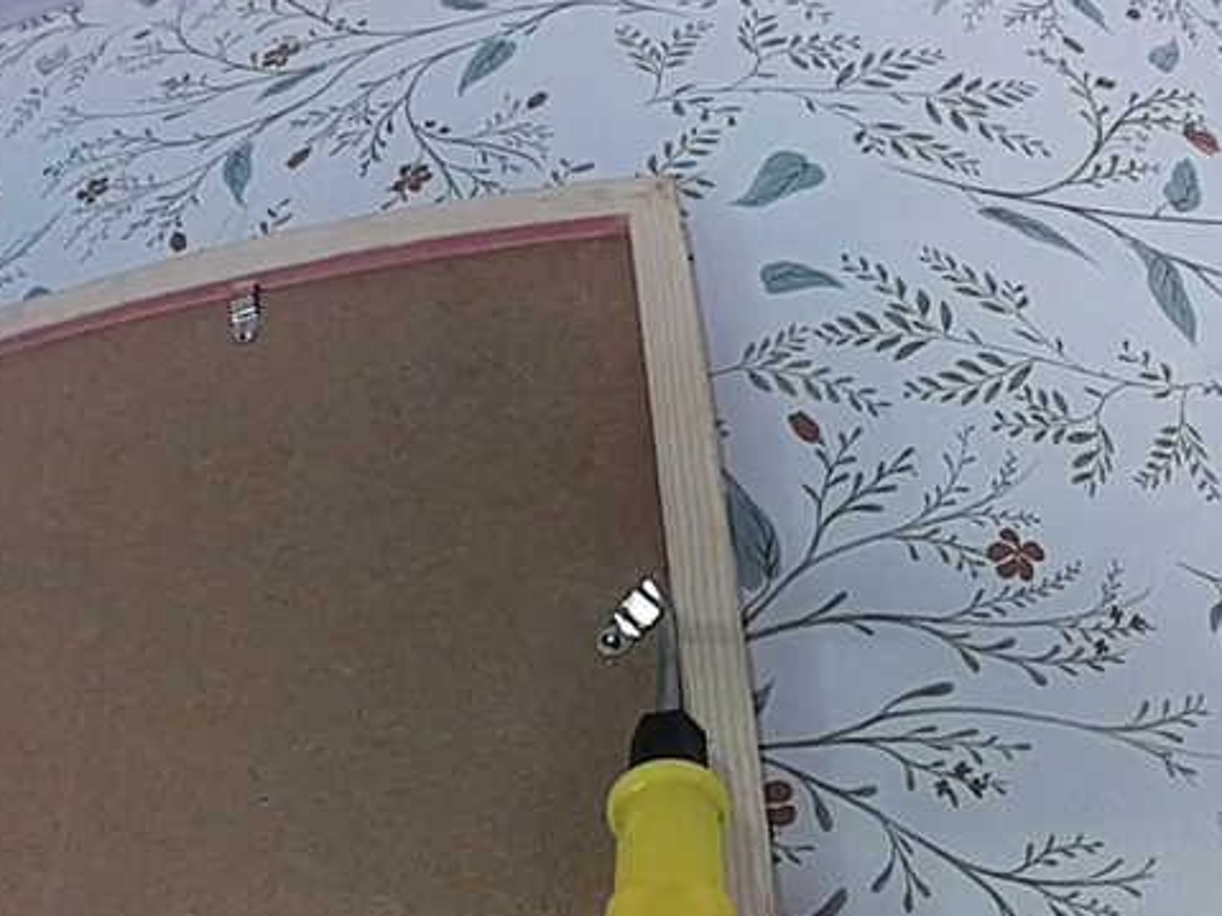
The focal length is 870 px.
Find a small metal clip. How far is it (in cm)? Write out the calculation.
Pixel: (641, 605)
Edges: (600, 651), (659, 591)
Size in the image = sqrt((659 - 600)^2 + (651 - 591)^2) = 84 px
Real size: about 1.9 cm
Distance = focal length * real size / size in the image = 870 * 1.9 / 84 = 19.7 cm
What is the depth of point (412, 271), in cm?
22.6
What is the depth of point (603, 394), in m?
0.212
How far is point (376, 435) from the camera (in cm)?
21.0
